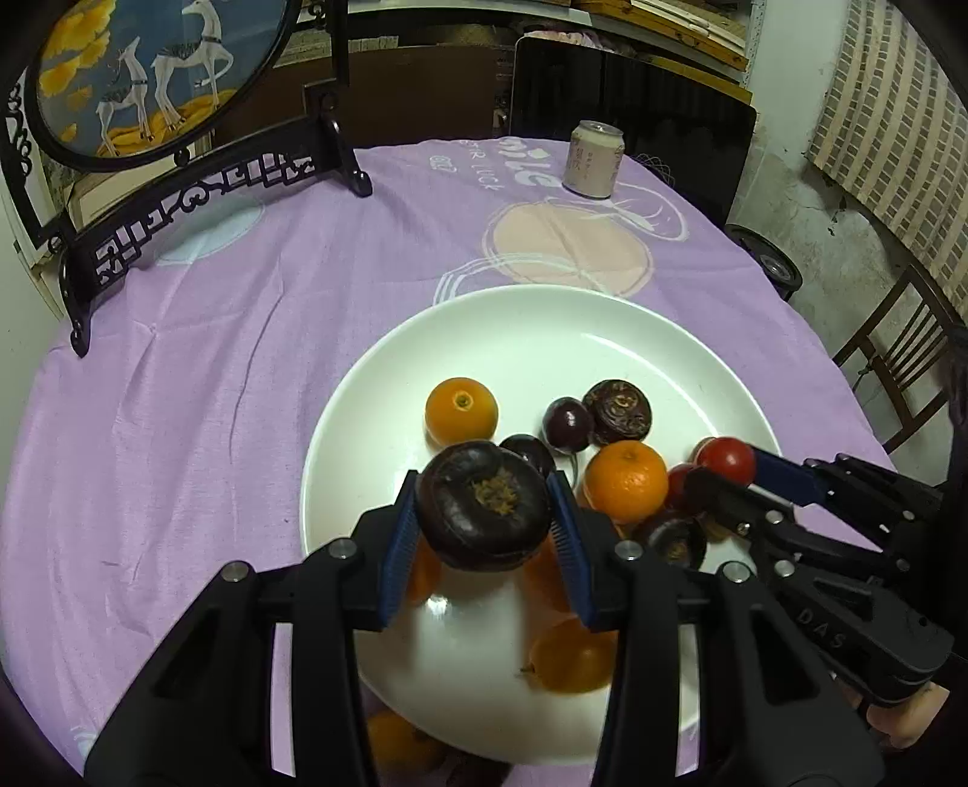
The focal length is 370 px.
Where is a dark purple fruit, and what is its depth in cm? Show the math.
Position in the image: (566, 424)
Opposite edges: (567, 397), (567, 453)
Size in the image = 453 - 397 = 56 px
Real size: about 2.8 cm
Depth = focal length * real size / size in the image = 370 * 2.8 / 56 = 18.5 cm
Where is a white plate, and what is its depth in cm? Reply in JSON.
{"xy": [448, 660], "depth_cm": 12.6}
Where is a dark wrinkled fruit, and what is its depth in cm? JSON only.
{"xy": [482, 501], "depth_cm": 10.0}
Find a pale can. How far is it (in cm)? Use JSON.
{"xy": [596, 149], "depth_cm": 35.0}
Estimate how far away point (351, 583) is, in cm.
6.8
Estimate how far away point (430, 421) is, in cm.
17.1
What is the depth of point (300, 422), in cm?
19.6
